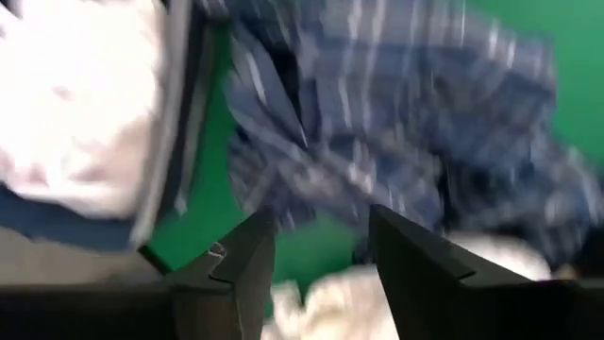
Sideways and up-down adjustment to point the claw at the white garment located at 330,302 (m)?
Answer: Right: 0.022 meters, then down: 0.198 meters.
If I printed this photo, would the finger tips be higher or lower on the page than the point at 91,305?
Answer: Higher.
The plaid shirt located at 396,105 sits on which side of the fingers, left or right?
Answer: Right.
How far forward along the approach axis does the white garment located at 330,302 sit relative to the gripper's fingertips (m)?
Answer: Approx. 0.165 meters.
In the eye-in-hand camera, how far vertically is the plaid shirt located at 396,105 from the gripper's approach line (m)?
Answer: Up: 0.015 meters.
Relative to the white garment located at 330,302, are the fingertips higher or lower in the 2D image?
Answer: Higher.
